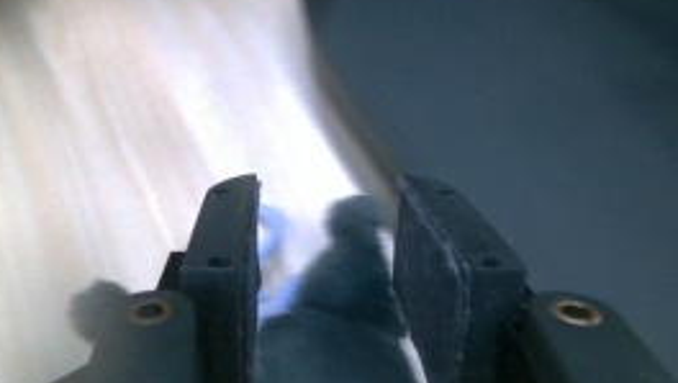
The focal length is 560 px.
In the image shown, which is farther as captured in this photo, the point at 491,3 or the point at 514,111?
the point at 491,3

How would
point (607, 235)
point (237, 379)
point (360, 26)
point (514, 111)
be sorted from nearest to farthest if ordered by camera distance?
1. point (237, 379)
2. point (607, 235)
3. point (514, 111)
4. point (360, 26)

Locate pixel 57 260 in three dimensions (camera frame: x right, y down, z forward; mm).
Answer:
(-103, 26, 195)

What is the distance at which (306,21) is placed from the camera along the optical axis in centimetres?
20.5

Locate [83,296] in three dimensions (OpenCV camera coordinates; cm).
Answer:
(-9.0, 3.7, 18.8)

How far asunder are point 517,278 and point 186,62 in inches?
7.56

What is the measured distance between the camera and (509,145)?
0.21 meters

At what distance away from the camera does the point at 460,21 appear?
232 mm

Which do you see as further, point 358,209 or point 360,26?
point 360,26

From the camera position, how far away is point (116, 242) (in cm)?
19.7

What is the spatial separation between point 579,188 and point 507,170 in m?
0.02

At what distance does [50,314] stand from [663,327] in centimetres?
19.7

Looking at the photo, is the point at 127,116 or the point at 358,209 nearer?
the point at 358,209

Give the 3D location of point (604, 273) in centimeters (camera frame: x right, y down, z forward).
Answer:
(8.2, 2.6, 18.4)

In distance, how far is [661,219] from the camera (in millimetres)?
191

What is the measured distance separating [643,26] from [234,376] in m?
0.22

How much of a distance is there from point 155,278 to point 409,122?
10.9 cm

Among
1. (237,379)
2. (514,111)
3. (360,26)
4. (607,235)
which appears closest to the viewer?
(237,379)

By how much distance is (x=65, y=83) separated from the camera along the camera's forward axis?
0.754ft

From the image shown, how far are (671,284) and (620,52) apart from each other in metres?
0.09

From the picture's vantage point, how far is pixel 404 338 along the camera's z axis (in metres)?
0.18

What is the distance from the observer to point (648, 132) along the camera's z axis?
205mm

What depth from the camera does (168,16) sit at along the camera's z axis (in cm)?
24.3
